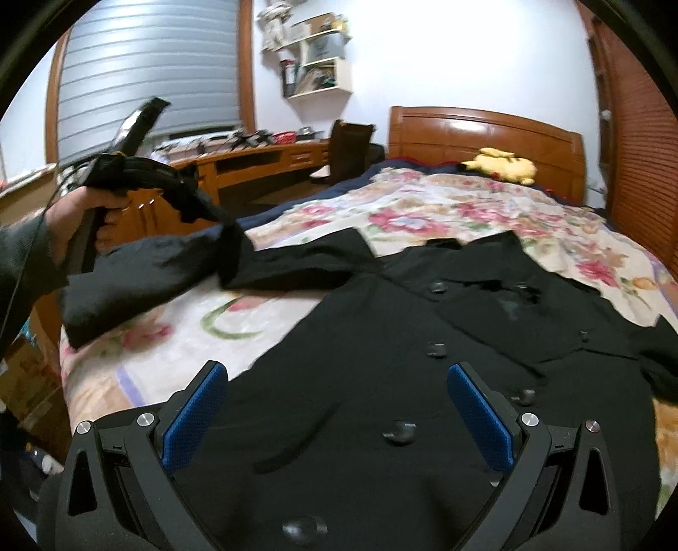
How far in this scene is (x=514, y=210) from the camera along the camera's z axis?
0.802 m

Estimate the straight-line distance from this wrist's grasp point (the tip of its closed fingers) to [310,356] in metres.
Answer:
0.087

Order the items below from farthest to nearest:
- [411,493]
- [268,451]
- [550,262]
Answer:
[550,262] > [268,451] > [411,493]

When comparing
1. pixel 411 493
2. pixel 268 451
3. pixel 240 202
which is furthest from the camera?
pixel 240 202

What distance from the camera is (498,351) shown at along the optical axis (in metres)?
0.203

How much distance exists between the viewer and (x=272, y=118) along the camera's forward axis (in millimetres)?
1863

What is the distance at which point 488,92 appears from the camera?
4.493 ft

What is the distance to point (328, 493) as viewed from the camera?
111 millimetres

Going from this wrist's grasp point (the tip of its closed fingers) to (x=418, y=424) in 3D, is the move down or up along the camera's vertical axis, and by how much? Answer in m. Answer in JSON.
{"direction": "down", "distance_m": 0.055}

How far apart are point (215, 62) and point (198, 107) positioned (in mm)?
366

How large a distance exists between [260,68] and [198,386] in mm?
2267

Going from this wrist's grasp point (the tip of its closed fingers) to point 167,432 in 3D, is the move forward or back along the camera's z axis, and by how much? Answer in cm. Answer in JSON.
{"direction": "back", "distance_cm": 7.3}

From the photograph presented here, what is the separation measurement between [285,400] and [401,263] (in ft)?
0.808

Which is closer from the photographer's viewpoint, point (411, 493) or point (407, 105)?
point (411, 493)

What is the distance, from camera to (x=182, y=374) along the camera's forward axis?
188mm

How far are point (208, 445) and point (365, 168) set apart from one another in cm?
172.8

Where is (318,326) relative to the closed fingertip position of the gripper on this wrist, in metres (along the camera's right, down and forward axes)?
(-0.023, 0.006, 0.112)

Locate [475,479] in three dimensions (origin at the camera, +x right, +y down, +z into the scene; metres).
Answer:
(0.074, 0.112, 0.107)

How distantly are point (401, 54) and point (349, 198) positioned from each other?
1.655m

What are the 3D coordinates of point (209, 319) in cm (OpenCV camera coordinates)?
(-14.0, 4.2, 26.1)

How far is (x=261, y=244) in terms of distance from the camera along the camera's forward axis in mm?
468

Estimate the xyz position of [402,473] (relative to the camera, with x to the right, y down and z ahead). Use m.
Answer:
(0.033, 0.107, 0.120)

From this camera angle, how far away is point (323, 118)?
2.072 meters

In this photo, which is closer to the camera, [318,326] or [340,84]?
[318,326]

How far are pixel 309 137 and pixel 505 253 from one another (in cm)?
206.7

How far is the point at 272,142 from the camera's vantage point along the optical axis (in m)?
1.545
